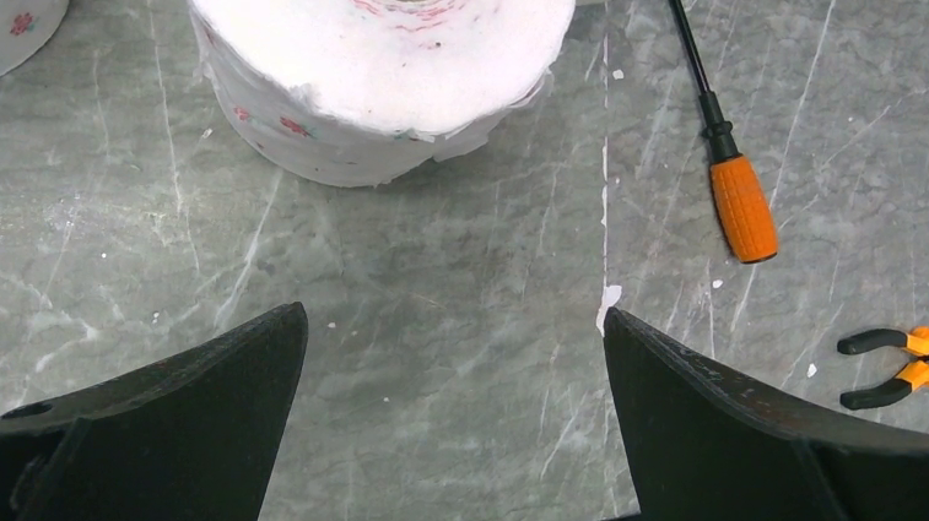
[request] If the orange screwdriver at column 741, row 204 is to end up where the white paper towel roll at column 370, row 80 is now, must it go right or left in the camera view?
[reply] left
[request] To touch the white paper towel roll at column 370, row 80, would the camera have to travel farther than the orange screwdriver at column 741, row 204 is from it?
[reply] no
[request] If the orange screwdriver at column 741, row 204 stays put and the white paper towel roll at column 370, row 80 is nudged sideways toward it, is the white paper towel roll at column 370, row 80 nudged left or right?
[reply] right
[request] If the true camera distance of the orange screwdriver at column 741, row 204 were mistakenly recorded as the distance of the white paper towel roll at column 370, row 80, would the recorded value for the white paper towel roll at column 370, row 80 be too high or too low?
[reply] too high
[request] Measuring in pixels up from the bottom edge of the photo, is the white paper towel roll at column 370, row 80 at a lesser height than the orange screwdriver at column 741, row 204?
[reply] no
